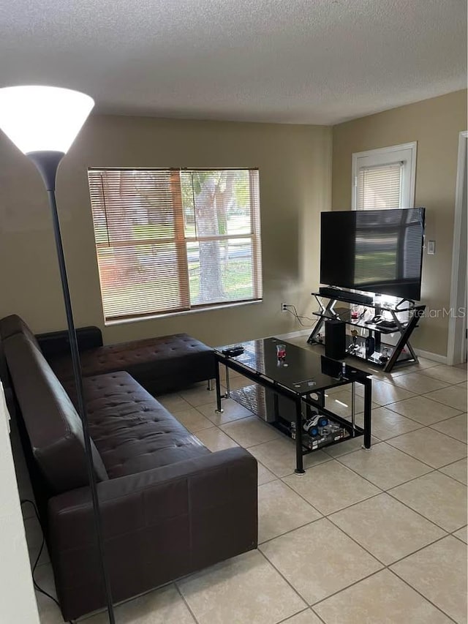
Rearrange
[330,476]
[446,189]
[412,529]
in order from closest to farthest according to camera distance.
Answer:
[412,529] < [330,476] < [446,189]

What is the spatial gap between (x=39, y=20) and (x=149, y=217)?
7.85 ft

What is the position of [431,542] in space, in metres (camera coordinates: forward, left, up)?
(2.12, -0.92, -1.08)

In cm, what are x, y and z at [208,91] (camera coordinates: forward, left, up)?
(347, 19, 168)

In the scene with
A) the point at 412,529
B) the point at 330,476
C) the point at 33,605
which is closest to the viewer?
the point at 33,605

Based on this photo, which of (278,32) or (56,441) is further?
(278,32)

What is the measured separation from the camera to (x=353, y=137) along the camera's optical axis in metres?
4.97

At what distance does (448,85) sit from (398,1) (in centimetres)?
184

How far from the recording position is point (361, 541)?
7.05ft

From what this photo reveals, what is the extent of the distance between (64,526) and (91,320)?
295 cm

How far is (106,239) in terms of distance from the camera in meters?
4.31

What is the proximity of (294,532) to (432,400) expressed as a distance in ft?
6.36

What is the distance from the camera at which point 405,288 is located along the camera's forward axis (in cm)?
421

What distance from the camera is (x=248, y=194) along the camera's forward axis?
4.95 m

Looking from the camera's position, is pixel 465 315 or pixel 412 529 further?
pixel 465 315

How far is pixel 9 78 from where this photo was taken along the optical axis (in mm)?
2920

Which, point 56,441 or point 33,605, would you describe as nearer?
point 33,605

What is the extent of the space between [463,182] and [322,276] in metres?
1.67

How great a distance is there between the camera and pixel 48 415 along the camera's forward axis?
1730mm

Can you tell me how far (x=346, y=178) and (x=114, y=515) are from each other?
4494mm

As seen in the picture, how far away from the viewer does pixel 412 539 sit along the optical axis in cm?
215

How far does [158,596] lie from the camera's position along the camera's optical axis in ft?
6.19

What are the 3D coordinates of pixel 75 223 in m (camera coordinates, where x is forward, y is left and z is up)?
(4.16, 1.45, 0.81)
